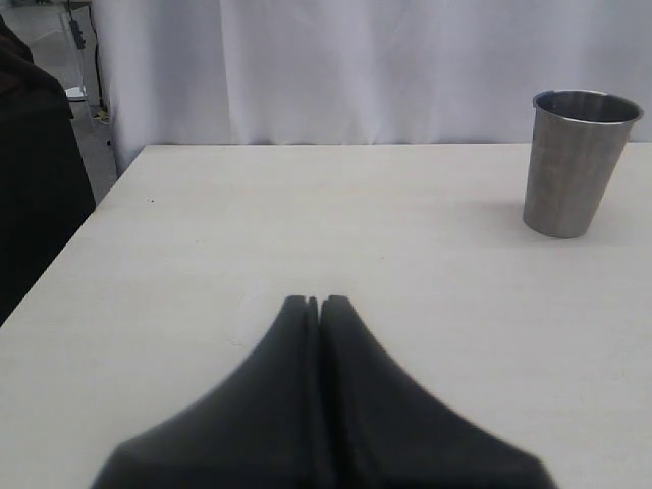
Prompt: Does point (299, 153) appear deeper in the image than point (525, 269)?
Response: Yes.

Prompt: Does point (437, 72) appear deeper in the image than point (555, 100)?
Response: Yes.

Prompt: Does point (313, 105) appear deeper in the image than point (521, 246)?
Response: Yes.

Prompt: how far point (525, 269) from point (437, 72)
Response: 294 mm.

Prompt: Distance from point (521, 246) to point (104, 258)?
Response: 388 mm.

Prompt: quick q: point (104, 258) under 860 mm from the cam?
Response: Yes.

